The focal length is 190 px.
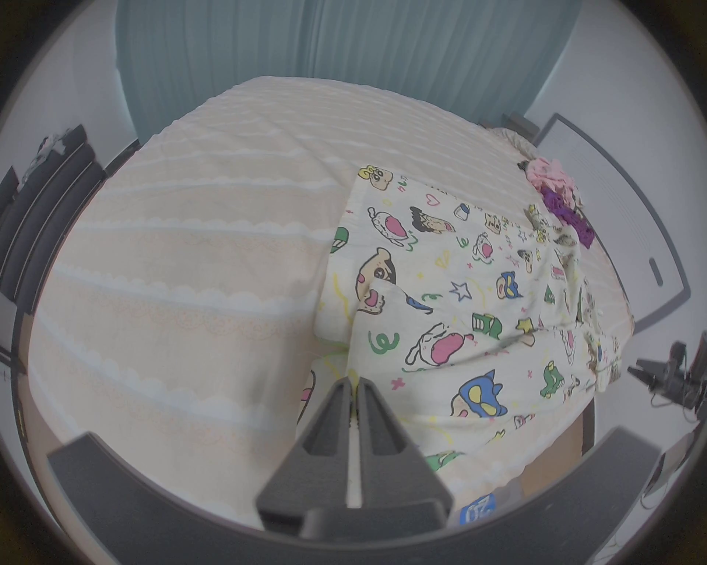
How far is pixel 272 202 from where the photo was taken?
7.46 inches

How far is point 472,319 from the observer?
162mm

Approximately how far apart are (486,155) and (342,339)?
0.755 metres

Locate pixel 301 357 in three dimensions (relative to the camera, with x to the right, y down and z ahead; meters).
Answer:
(-0.035, 0.051, 0.124)

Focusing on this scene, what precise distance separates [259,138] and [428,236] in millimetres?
315

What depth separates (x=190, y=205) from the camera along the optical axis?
0.555 ft

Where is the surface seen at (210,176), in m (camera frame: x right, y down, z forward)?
(-0.188, -0.140, 0.196)

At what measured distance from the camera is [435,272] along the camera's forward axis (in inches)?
7.25

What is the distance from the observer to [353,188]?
216 mm

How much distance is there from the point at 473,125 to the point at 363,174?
1175 millimetres

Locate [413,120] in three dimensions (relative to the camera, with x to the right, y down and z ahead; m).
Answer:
(0.193, -0.516, 0.479)

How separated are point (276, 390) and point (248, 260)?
10.7 cm

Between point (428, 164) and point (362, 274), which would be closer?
point (362, 274)

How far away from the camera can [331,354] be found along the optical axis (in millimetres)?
125

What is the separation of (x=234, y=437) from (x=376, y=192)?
0.269m

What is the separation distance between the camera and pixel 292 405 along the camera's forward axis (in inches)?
4.24

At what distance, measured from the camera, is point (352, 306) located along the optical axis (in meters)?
0.139

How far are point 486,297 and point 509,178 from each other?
1.721 feet

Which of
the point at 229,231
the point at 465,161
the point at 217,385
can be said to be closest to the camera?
the point at 217,385

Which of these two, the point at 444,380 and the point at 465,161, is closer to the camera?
the point at 444,380

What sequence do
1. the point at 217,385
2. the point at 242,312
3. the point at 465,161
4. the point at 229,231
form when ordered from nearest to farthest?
the point at 217,385 < the point at 242,312 < the point at 229,231 < the point at 465,161

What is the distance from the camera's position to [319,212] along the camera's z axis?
19.3 centimetres

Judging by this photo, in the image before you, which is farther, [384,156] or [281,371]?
[384,156]
